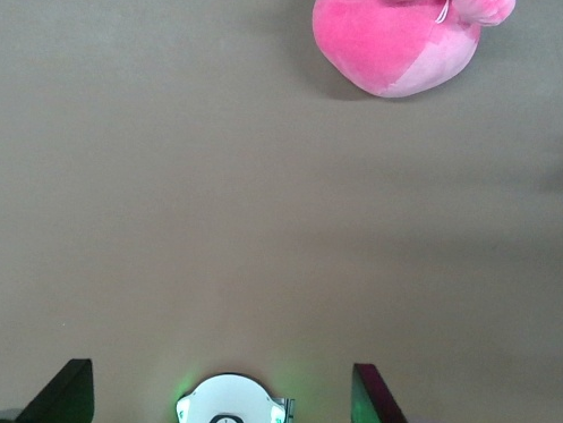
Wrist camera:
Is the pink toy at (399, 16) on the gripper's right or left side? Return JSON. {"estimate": "right"}
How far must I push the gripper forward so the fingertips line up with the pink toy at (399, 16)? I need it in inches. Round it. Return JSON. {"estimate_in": 11}
